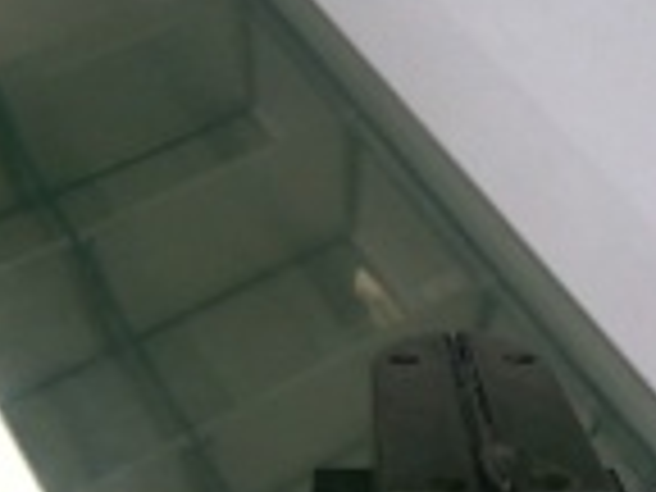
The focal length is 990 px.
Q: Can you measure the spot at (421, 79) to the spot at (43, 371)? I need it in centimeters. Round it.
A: Around 13cm.
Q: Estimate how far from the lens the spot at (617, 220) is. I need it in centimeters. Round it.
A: Around 25cm.
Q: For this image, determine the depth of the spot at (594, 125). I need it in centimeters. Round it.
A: Around 26cm.
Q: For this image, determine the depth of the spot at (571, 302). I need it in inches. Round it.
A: Around 9in.
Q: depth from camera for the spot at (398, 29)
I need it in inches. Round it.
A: Around 11in.
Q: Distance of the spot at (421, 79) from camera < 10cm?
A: No.
